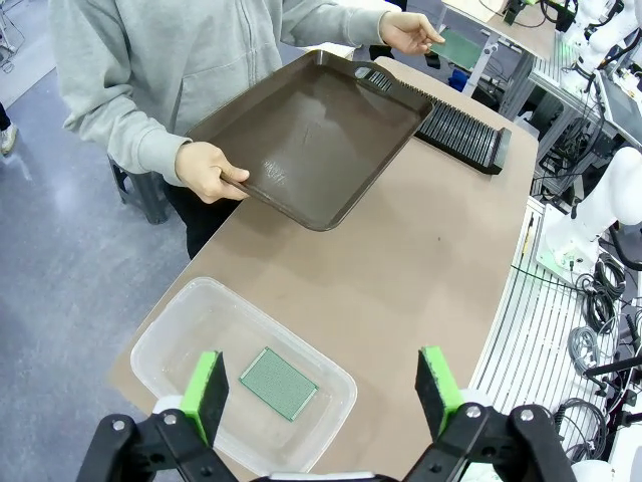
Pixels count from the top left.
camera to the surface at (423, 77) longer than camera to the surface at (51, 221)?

No.

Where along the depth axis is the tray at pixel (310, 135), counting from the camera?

The tray at pixel (310, 135) sits about 60.4 centimetres away.

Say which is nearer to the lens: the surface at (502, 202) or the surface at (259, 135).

The surface at (259, 135) sits closer.

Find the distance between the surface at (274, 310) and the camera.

Its depth is about 66.1 centimetres.

